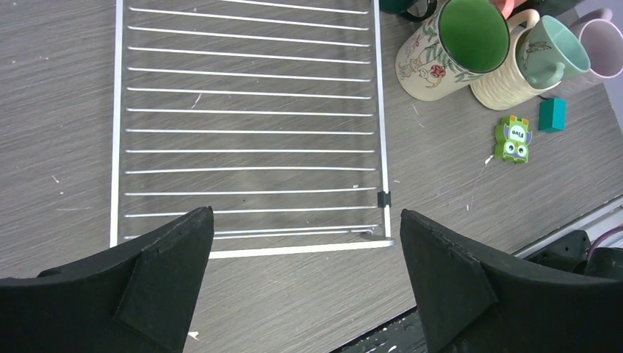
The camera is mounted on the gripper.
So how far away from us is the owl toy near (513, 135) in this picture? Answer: 49.4 centimetres.
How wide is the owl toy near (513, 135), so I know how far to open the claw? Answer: 5.5 centimetres.
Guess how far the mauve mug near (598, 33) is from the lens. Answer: 47.2 centimetres.
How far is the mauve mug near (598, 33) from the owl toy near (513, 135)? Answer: 18.9 centimetres.
